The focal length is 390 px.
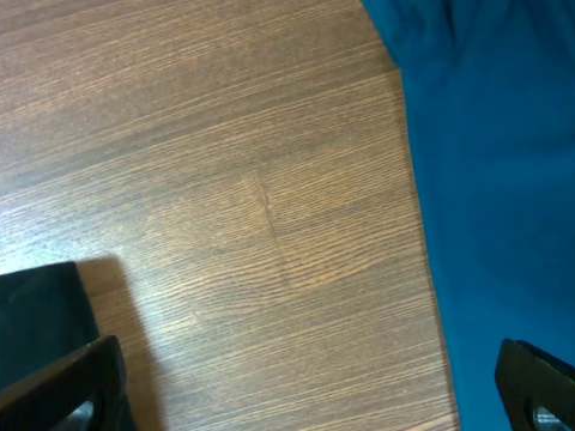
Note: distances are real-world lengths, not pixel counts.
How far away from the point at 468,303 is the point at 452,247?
4.3cm

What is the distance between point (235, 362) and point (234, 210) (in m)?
0.114

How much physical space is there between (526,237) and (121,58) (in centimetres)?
35.1

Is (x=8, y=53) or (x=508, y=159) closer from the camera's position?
(x=508, y=159)

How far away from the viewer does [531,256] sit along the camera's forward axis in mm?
278

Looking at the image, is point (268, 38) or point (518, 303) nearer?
point (518, 303)

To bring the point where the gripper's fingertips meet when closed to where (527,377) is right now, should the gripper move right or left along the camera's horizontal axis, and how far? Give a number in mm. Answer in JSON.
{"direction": "right", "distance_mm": 44}

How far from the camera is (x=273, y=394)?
0.289 metres

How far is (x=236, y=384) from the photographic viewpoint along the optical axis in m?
0.292

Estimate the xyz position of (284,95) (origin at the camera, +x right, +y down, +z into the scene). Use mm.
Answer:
(-2, -96, 310)

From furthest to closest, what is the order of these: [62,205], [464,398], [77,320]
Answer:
[62,205] > [77,320] > [464,398]

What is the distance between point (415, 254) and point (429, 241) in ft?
0.048

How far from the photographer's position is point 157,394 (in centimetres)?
29.8

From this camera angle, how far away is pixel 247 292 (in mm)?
298

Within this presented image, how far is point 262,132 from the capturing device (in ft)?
1.015

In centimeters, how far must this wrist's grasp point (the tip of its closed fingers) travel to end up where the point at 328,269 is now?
20.1

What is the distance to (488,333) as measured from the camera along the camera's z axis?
0.904ft

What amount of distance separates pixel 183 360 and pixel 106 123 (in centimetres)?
19.7

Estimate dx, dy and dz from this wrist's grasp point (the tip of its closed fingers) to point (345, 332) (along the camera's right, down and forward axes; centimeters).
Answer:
(3.6, 5.3, 19.3)

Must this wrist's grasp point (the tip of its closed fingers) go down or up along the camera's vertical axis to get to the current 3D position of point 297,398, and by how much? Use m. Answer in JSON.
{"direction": "down", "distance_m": 0.101}

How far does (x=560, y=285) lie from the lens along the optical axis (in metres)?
0.274

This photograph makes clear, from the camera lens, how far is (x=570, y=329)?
0.888ft

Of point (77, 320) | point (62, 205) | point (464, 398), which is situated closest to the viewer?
point (464, 398)

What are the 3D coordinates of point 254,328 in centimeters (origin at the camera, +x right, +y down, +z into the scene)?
(-2.4, 8.5, 29.5)

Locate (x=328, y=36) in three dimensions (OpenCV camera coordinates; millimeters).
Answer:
(34, -145, 312)

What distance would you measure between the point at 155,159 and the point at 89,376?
0.253m
